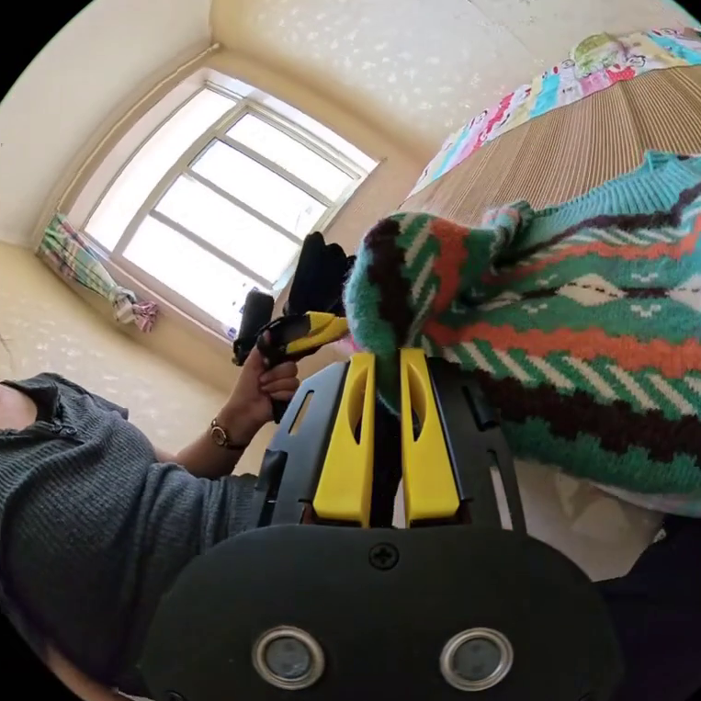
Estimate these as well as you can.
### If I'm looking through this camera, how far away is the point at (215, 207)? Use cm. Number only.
160.7

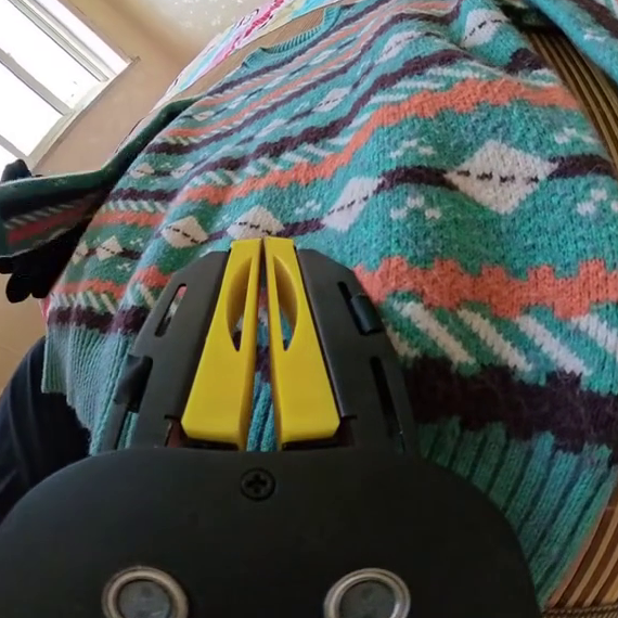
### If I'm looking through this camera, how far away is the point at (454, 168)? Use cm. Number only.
11.0

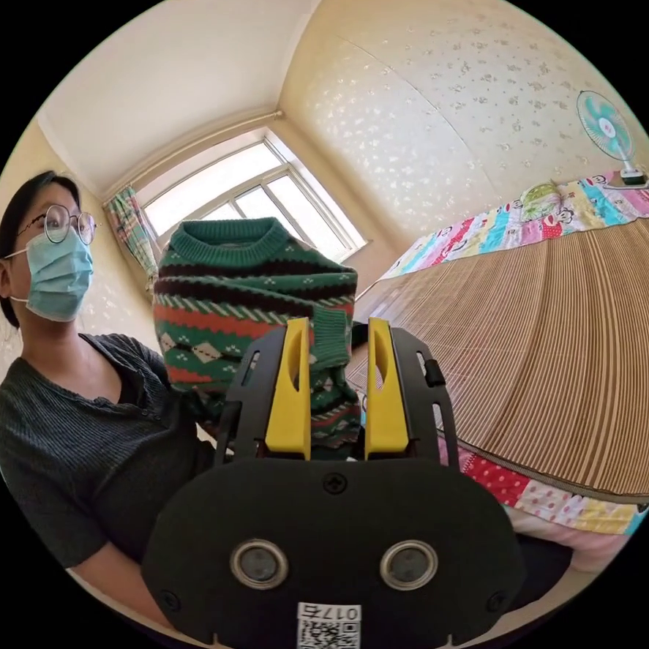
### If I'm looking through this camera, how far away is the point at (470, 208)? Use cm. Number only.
112.3

